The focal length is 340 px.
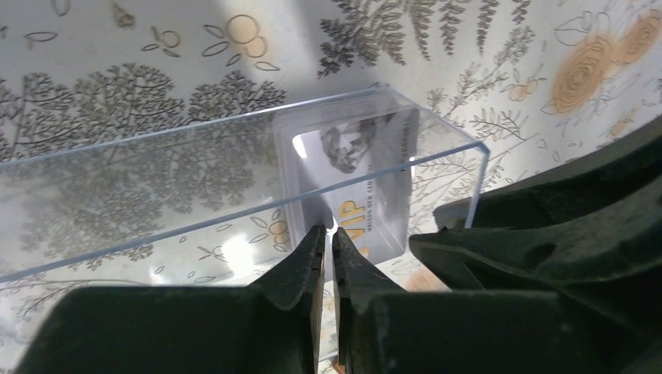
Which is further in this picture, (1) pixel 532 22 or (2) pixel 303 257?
(1) pixel 532 22

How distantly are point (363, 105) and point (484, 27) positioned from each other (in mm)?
72

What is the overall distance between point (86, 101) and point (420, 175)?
15.9 centimetres

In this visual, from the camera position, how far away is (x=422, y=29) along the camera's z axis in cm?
14.4

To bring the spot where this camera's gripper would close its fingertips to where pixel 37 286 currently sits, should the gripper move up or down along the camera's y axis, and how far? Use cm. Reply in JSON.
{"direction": "down", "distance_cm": 2.3}

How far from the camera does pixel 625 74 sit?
0.689 ft

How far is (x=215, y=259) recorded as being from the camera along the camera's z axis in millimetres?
173

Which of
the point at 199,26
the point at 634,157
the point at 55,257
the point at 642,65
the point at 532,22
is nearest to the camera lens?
the point at 634,157

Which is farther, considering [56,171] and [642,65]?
[642,65]

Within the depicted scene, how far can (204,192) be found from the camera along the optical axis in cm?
14.9

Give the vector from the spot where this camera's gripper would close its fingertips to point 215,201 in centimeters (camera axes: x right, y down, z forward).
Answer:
(-5.2, -1.4, 0.5)

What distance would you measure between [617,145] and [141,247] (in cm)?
18.2

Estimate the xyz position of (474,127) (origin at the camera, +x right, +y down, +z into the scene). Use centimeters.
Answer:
(8.0, -3.6, 18.8)

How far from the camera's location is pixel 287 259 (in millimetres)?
101

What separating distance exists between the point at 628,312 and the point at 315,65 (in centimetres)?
12.1

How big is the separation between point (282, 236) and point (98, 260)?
84 millimetres

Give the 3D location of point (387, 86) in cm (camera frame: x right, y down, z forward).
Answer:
(2.5, -4.8, 15.3)

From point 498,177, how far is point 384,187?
11.7 centimetres

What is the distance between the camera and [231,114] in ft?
0.44

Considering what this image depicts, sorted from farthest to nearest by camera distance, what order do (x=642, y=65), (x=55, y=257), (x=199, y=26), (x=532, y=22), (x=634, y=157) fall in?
(x=642, y=65) → (x=532, y=22) → (x=55, y=257) → (x=199, y=26) → (x=634, y=157)

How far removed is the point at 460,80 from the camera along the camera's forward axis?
6.56 inches

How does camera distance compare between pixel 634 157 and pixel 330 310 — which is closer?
pixel 634 157

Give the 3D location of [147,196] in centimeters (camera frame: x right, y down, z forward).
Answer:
(-7.8, 0.3, 14.1)

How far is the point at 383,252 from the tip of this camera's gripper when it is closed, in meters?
0.04

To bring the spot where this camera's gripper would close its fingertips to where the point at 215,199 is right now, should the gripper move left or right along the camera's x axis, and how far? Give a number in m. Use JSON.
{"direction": "left", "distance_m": 0.052}

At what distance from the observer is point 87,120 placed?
11.7 centimetres

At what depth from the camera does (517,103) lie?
19.0 centimetres
